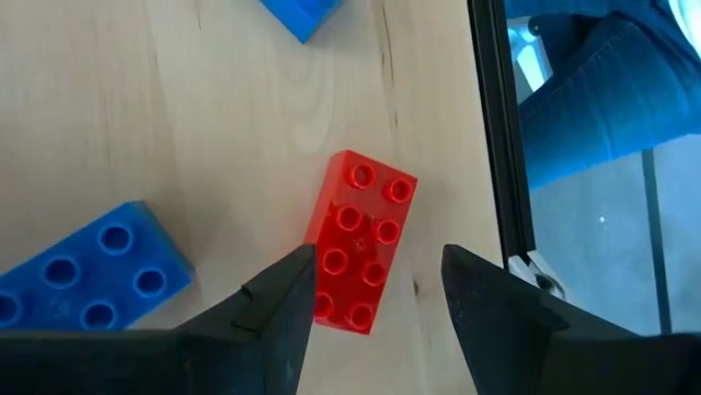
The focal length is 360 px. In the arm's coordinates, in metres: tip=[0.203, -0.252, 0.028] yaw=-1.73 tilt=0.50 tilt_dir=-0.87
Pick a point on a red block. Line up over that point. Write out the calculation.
Red block: at (362, 241)
Going straight down, the gripper lands at: (360, 254)
Offset right in the picture ≈ 0.001 m
Offset up in the picture ≈ 0.004 m
Picture right, in the arm's axes = (cos(yaw), sin(yaw)) = (cos(-1.73), sin(-1.73)) = (-0.159, -0.987)
Picture up, in the arm's axes = (-sin(yaw), cos(yaw)) = (0.987, -0.159)
Move = offset right * picture right + offset up * picture up = 0.001 * (-0.159, -0.987) + 0.004 * (0.987, -0.159) = (0.004, -0.002) m
Target = tip + move = (0.203, -0.252) + (0.004, -0.002) = (0.207, -0.254) m
Length of the move = sqrt(0.004^2 + (-0.002)^2) = 0.004 m
Lined up already (within 0.02 m)? 0.004 < 0.02, so yes
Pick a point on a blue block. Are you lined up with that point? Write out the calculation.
Blue block: at (83, 273)
Going straight down, the gripper lands at: (360, 254)
Offset right in the picture ≈ -0.085 m
Offset up in the picture ≈ -0.001 m
Picture right, in the arm's axes = (cos(yaw), sin(yaw)) = (cos(-1.73), sin(-1.73)) = (-0.159, -0.987)
Picture up, in the arm's axes = (-sin(yaw), cos(yaw)) = (0.987, -0.159)
Move = offset right * picture right + offset up * picture up = -0.085 * (-0.159, -0.987) + (-0.001) * (0.987, -0.159) = (0.013, 0.084) m
Target = tip + move = (0.203, -0.252) + (0.013, 0.084) = (0.216, -0.168) m
Length of the move = sqrt(0.013^2 + 0.084^2) = 0.085 m
Lined up (within 0.02 m)? 0.085 >= 0.02, so no
